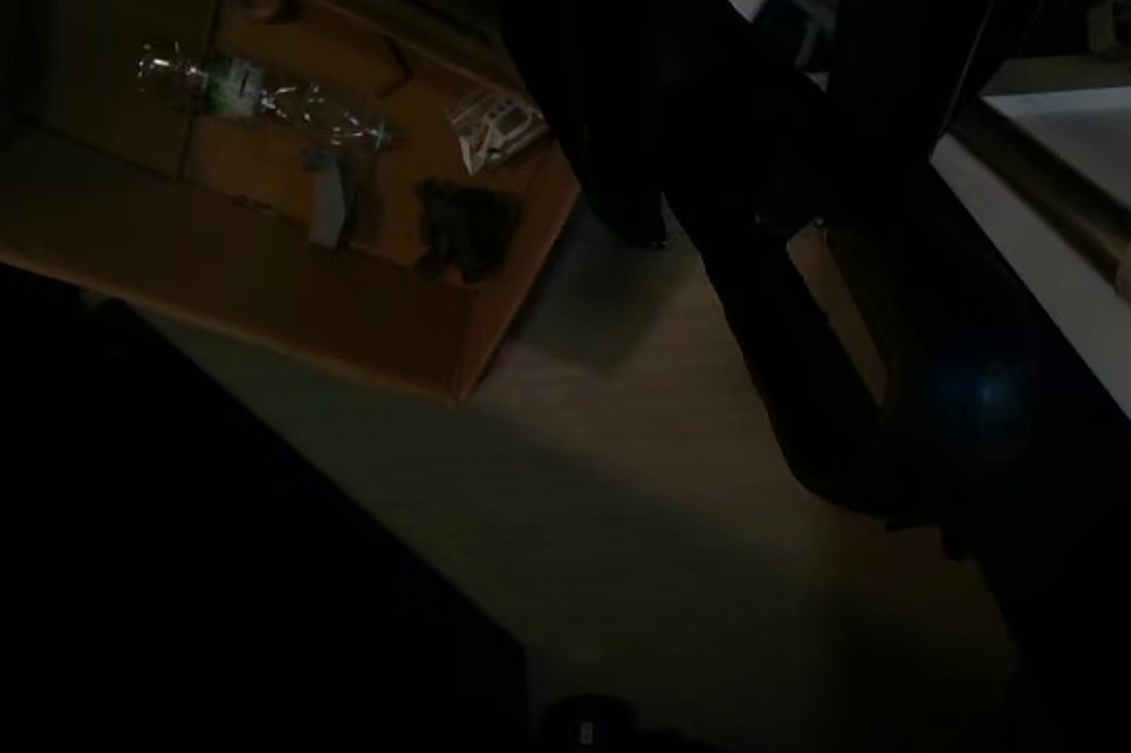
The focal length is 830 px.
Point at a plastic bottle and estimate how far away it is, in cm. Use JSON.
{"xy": [230, 86], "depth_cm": 64.6}
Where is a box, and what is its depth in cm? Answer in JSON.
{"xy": [161, 209], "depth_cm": 66.9}
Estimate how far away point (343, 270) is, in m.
0.72
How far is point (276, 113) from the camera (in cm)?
66.6
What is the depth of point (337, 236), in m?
0.71
